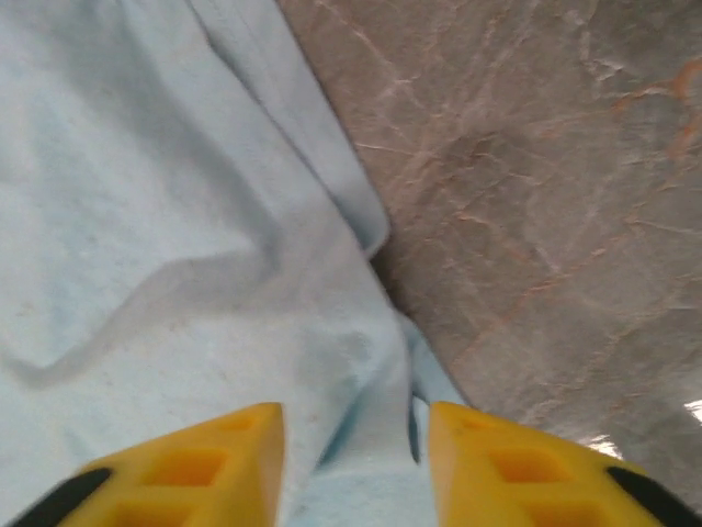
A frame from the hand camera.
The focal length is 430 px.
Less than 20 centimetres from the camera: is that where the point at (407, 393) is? Yes.
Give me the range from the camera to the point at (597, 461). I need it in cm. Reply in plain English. Relative to the camera, the point at (597, 461) sits at a depth of 6.5 centimetres.
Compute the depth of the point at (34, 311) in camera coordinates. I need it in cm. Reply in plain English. From the lens, the point at (34, 311) is about 20.1 centimetres away.
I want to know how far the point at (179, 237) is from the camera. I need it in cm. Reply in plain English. From where the picture was taken, the point at (179, 237) is about 17.1 centimetres away.
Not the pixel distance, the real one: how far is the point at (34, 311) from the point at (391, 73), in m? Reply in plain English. The 3D distance between the point at (34, 311) and the point at (391, 73) comes to 0.194 metres.
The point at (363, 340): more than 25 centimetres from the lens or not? No.
